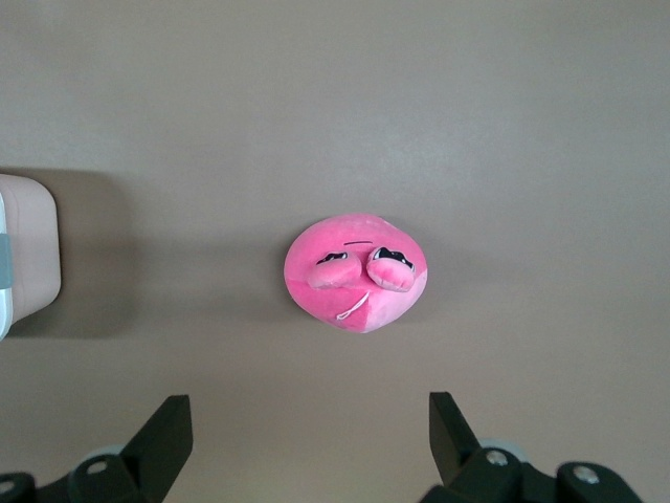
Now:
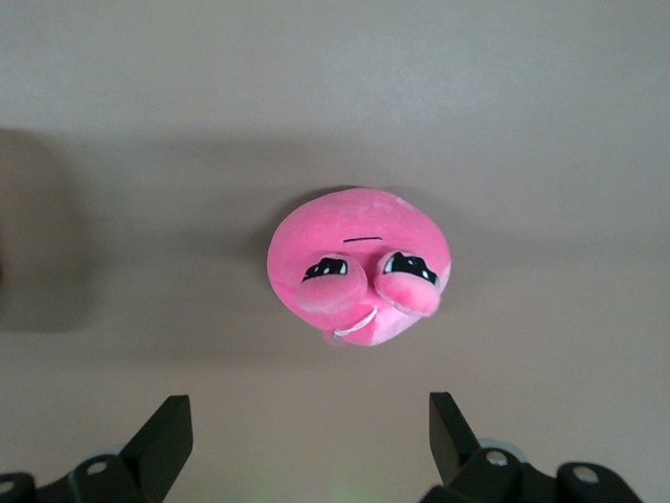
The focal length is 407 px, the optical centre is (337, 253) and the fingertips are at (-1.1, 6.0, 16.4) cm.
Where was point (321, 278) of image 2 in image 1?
[328, 262]
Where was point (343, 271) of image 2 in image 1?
[344, 257]
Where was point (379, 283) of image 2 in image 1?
[370, 266]
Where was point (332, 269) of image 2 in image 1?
[336, 257]
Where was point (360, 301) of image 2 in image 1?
[357, 285]
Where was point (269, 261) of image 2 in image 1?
[286, 266]
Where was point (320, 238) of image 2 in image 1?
[327, 242]
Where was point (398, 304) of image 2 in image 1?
[384, 280]
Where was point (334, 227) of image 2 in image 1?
[337, 235]
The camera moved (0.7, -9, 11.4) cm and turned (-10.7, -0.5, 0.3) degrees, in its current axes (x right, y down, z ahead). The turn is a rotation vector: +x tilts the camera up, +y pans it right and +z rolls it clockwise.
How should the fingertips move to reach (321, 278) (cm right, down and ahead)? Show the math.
In image 1: (328, 262)
Lens distortion: small
Corrected for the turn = (328, 262) rotated by (10.7, 0.5, -0.3) degrees = (331, 185)
Shift in y = 185 - 278 = -93 px
Pixels from centre = 185 - 253 = -68 px
Depth = (focal length * move down - pixels from centre * move ahead) / shift = (407 * (-9) - (-68) * 11.4) / (-93) = (-3663 - (-775.2)) / (-93) = -2887.8 / (-93) = 31.1 cm
Right of the camera = (x - centre x) * depth / focal length = (321 - 337) * 31.1 / 407 = -1.2 cm
Down from the camera = (y - centre y) * depth / focal length = (278 - 253) * 31.1 / 407 = 1.9 cm
Offset = (right, down, depth) - fingertips = (-1.2, 1.9, 31.1) - (-1.1, 6.0, 16.4) = (-0.1, -4.1, 14.7) cm
Between the fingers? no
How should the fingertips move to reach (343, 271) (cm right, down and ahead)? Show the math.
In image 1: (344, 257)
Lens distortion: small
Corrected for the turn = (344, 257) rotated by (10.7, 0.5, -0.3) degrees = (348, 180)
Shift in y = 180 - 271 = -91 px
Pixels from centre = 180 - 253 = -73 px
Depth = (focal length * move down - pixels from centre * move ahead) / shift = (407 * (-9) - (-73) * 11.4) / (-91) = (-3663 - (-832.2)) / (-91) = -2830.8 / (-91) = 31.1 cm
Right of the camera = (x - centre x) * depth / focal length = (343 - 337) * 31.1 / 407 = 0.5 cm
Down from the camera = (y - centre y) * depth / focal length = (271 - 253) * 31.1 / 407 = 1.4 cm
Offset = (right, down, depth) - fingertips = (0.5, 1.4, 31.1) - (-1.1, 6.0, 16.4) = (1.6, -4.6, 14.7) cm
Between the fingers? no
